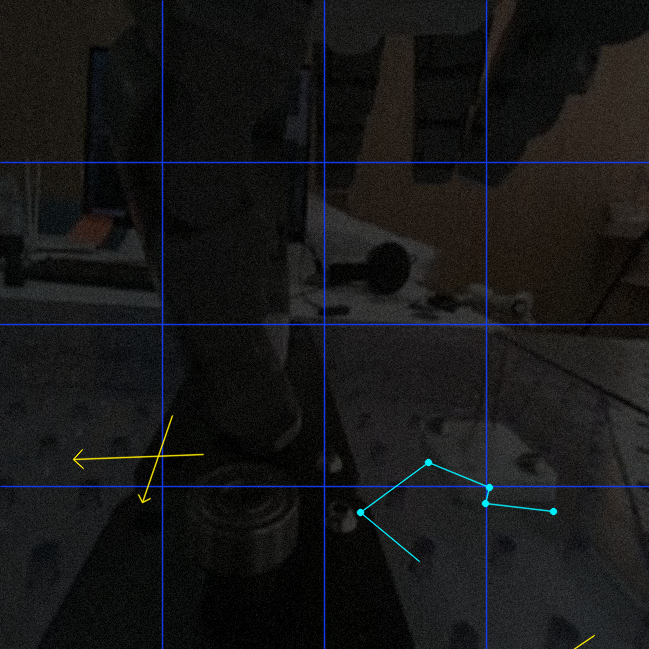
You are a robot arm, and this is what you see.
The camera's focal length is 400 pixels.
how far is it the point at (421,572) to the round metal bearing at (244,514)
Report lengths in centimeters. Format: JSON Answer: {"estimate_cm": 5.4}
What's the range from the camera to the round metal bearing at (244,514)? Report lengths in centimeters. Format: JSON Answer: {"estimate_cm": 7.9}
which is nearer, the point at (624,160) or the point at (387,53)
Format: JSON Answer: {"estimate": "point at (387,53)"}
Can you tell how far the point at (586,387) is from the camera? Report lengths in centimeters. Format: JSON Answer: {"estimate_cm": 25.5}
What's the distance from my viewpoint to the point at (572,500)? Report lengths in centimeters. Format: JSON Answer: {"estimate_cm": 14.2}
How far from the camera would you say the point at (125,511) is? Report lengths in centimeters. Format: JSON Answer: {"estimate_cm": 10.2}
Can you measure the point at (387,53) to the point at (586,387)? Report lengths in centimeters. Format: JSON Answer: {"estimate_cm": 250.4}
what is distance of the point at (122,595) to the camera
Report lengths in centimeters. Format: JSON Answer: {"estimate_cm": 8.0}
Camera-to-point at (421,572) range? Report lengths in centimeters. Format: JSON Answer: {"estimate_cm": 10.6}
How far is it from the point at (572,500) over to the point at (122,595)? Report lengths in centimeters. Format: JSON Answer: {"estimate_cm": 14.3}
